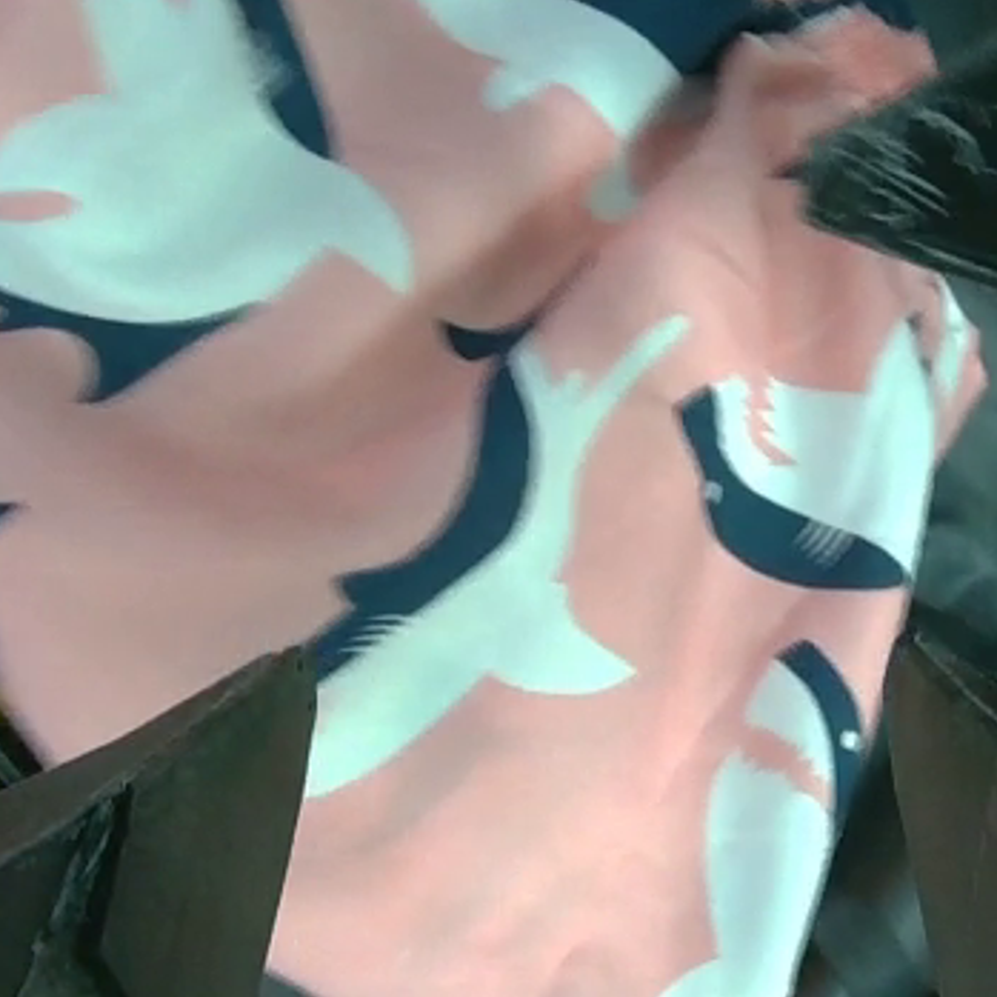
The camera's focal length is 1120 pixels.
**Question:** Along the direction of approach, how far does the pink garment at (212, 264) lie ahead of the tips? [cm]
**Answer:** Still 8.1 cm.

**Question:** Can you see if the pink garment is left of the fingertips? (yes/no)
**Answer:** Yes.

